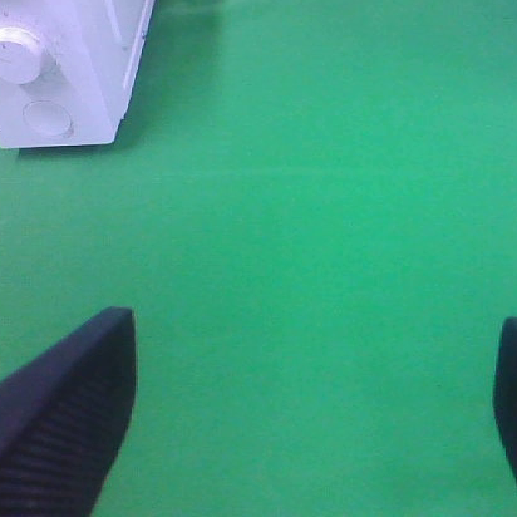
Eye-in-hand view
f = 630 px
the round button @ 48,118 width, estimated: 3.5 cm.
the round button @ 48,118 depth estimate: 49.8 cm.
